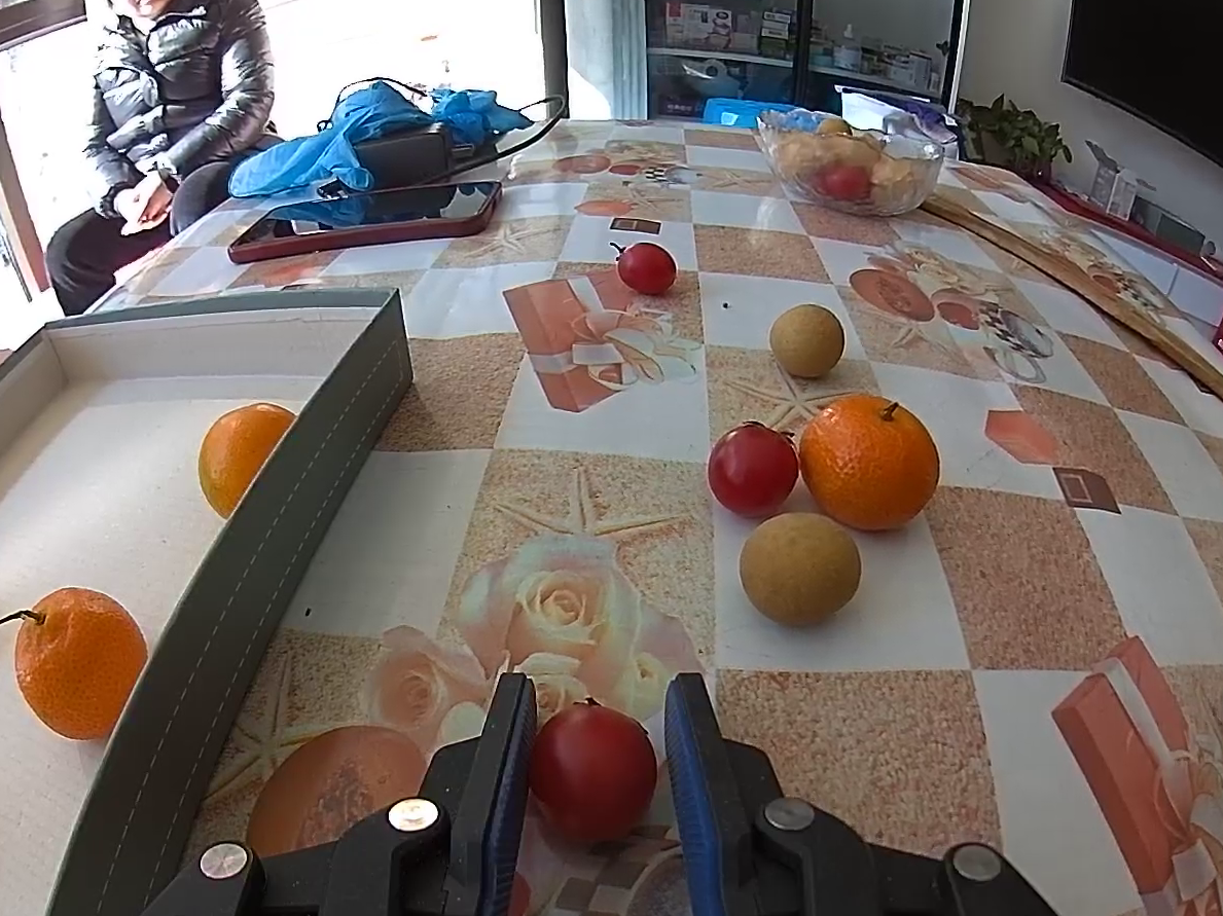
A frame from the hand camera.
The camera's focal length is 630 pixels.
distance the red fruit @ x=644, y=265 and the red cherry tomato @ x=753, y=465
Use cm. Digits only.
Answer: 12.4
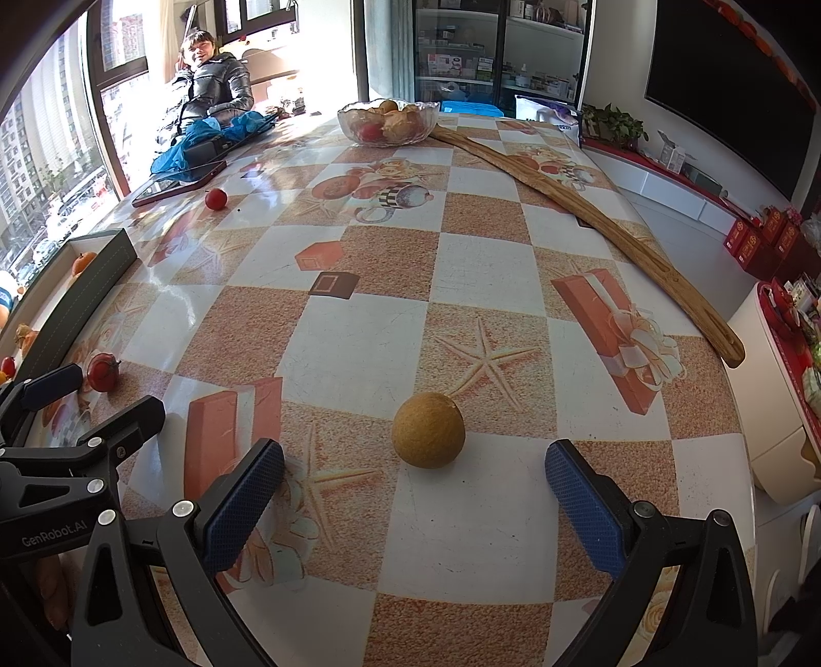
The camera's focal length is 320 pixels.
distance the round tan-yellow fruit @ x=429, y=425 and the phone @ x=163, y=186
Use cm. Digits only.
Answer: 49.8
